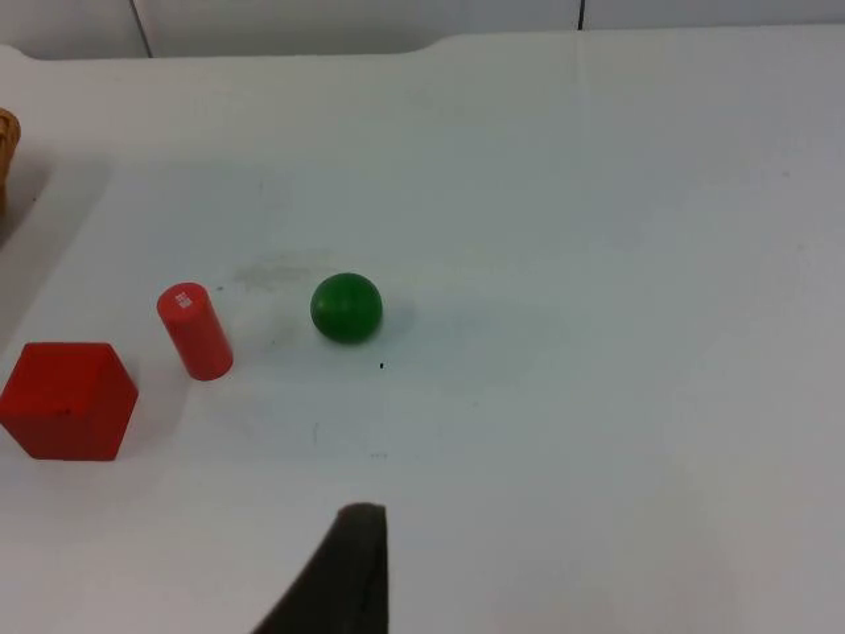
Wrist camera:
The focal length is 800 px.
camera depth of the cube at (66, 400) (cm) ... 42.8
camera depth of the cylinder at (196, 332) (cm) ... 45.9
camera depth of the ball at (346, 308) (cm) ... 48.2
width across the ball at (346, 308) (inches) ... 1.7
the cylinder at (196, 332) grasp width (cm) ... 2.8
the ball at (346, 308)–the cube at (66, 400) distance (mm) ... 161
